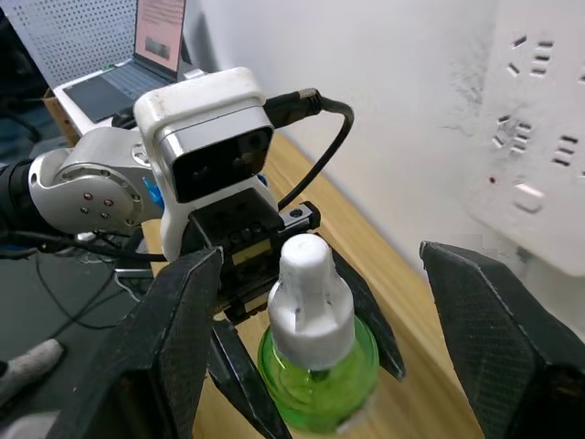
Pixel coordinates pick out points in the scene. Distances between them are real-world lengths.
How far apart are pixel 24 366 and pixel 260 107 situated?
1.17m

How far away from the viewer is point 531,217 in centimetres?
18.6

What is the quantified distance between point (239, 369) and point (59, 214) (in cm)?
17.4

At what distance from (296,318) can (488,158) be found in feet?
0.48

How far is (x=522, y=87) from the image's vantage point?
0.16m

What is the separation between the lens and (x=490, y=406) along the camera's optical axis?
70 millimetres

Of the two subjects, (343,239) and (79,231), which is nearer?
(79,231)

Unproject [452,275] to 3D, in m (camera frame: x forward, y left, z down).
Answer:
(0.089, -0.039, 0.013)

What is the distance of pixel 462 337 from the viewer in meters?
0.08

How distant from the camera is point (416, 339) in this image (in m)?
0.36

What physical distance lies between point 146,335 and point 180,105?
0.274 ft

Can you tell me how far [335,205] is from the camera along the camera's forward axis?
1.646 ft

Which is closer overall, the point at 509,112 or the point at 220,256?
the point at 220,256

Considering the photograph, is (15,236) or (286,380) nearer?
(286,380)

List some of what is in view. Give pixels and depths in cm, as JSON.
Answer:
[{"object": "laptop", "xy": [155, 36], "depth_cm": 81.6}, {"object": "white cap", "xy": [309, 292], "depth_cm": 10.8}]

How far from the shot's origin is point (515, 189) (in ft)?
0.62

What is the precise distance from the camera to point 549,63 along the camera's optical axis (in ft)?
0.49

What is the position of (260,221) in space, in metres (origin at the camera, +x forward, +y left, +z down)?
(0.160, 0.016, 0.000)
